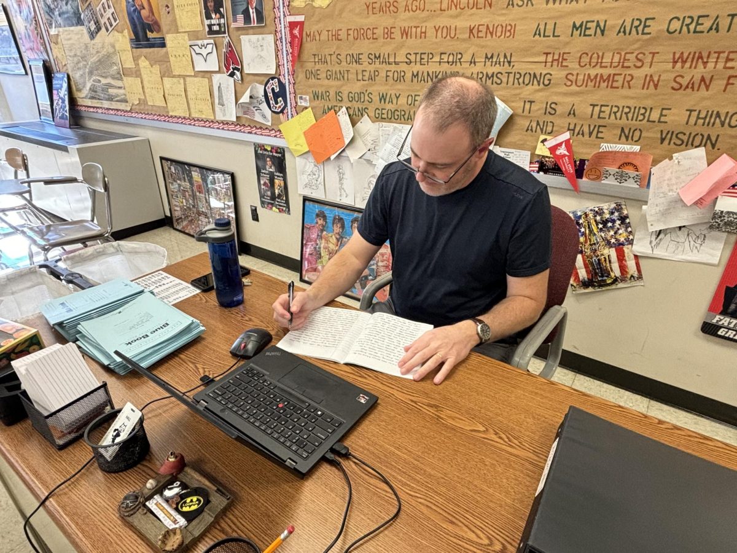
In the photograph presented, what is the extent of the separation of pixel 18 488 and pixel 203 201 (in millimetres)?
2509

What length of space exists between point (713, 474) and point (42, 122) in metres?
5.66

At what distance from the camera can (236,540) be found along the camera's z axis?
0.58 metres

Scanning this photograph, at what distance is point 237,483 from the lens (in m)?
0.67

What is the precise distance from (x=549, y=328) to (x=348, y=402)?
623mm

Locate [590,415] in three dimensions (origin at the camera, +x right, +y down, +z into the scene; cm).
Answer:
(36, 23, 68)

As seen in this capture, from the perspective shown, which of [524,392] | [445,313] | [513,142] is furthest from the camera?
[513,142]

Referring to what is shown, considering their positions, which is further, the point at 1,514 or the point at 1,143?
the point at 1,143

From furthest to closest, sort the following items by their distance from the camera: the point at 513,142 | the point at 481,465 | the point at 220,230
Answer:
the point at 513,142, the point at 220,230, the point at 481,465

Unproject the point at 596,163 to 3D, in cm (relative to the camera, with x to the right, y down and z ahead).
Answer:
(87, -43, 159)

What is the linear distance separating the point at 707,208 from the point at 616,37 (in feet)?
2.19

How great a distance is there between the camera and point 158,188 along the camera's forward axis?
358cm

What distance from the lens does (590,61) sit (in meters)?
1.47

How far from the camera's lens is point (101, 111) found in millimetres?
3691

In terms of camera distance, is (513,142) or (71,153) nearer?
(513,142)

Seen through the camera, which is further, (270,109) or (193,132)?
(193,132)

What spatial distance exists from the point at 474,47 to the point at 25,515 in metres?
2.14

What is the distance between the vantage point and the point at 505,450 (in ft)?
2.39

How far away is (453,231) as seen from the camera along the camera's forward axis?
1222mm

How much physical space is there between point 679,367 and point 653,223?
2.08 ft

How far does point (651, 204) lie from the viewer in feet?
5.08

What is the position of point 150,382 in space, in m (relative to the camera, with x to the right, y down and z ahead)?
(-0.47, 0.23, 0.90)

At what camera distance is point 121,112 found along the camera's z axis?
348 cm
